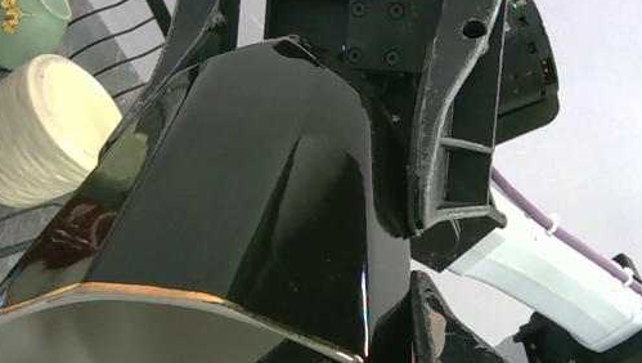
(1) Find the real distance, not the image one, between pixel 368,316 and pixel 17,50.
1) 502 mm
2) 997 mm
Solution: 1) 502 mm
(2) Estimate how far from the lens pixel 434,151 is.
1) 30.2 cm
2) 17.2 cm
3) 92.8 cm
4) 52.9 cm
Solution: 2) 17.2 cm
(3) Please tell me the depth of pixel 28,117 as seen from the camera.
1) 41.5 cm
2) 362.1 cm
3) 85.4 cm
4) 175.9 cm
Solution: 1) 41.5 cm
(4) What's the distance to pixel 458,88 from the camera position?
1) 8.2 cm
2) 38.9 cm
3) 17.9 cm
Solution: 3) 17.9 cm
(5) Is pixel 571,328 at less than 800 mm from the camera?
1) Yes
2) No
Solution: 1) Yes
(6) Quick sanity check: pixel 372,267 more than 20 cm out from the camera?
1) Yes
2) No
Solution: 2) No
